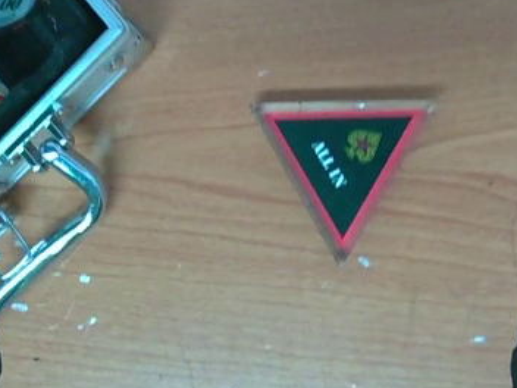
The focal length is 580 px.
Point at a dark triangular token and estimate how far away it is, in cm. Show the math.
Location: (341, 149)
Edges: (344, 101), (346, 256)
Span in pixels = sqrt((346 - 344)^2 + (256 - 101)^2) = 155 px
Real span ≈ 5.8 cm
Depth = focal length * real span / span in pixels = 580 * 5.8 / 155 = 21.7 cm
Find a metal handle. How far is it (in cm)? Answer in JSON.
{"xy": [60, 156], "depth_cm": 22.2}
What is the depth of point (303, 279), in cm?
22.0
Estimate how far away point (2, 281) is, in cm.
23.8
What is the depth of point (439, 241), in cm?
21.0
